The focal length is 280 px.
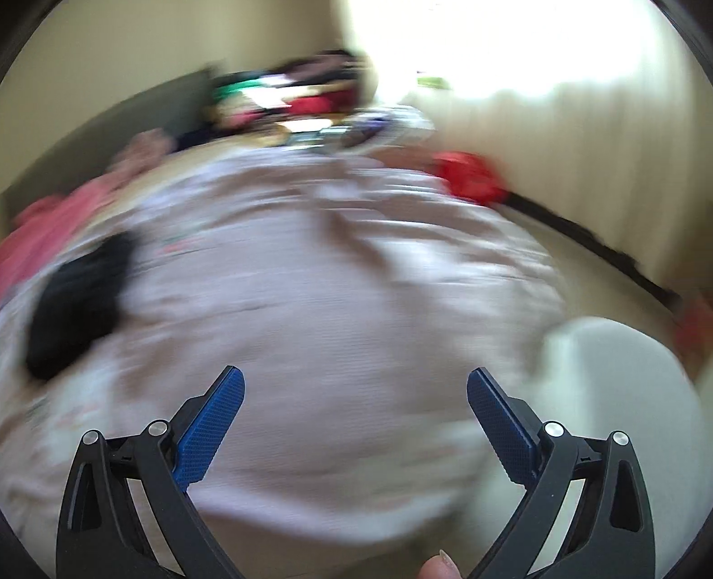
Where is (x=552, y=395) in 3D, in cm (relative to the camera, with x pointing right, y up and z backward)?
(15.7, -8.4, -17.0)

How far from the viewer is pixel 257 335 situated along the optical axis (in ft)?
0.609

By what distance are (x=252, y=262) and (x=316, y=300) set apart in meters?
0.101

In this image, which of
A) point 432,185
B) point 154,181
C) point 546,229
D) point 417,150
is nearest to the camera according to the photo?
point 432,185

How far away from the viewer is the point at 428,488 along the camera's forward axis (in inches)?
4.60

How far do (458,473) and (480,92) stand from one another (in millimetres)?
1499

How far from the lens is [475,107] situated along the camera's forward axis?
1084mm

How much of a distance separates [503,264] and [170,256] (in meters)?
0.382

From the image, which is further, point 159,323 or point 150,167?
point 150,167

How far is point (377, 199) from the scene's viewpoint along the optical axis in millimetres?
297

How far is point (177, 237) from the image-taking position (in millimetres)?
348

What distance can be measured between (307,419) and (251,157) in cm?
72.3

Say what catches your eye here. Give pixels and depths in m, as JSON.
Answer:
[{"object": "sheet", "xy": [336, 290], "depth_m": 0.219}]

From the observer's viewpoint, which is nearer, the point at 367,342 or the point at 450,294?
the point at 367,342

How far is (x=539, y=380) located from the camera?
18.2 centimetres

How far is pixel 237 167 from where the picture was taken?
0.584 metres

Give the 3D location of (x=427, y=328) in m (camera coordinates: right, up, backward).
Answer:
(0.048, -0.026, -0.184)

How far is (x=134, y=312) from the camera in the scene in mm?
210
